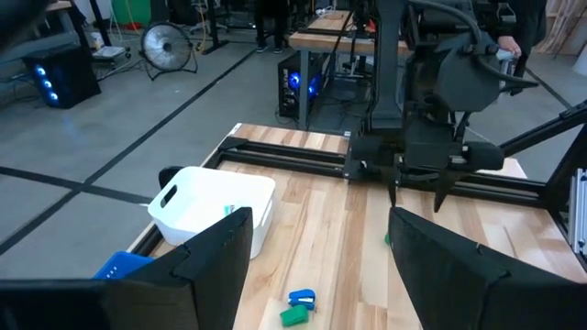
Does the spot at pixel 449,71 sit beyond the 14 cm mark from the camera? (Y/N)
Y.
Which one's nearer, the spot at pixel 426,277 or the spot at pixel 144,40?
spot at pixel 426,277
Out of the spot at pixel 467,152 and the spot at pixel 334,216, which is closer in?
spot at pixel 467,152
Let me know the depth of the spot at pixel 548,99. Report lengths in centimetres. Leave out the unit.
316.2
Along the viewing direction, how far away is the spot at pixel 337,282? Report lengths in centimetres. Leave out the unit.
47.3
